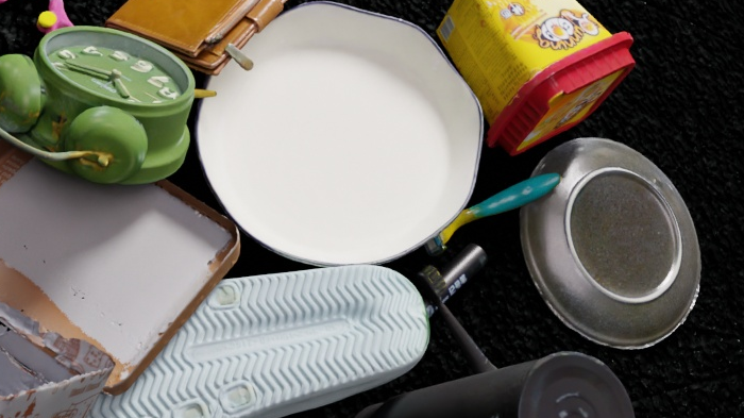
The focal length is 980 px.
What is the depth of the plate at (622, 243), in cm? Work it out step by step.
Endpoints: (612, 140), (612, 348)
True size ≈ 17.1 cm
Size in the image = 348 − 140 = 208 px
Distance from the camera = focal length × true size ÷ size in the image = 980 × 17.1 ÷ 208 = 80.6 cm
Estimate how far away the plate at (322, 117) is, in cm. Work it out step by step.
Endpoints: (194, 129), (484, 129)
True size ≈ 21.0 cm
Size in the image = 484 − 194 = 290 px
Distance from the camera = focal length × true size ÷ size in the image = 980 × 21.0 ÷ 290 = 71.0 cm
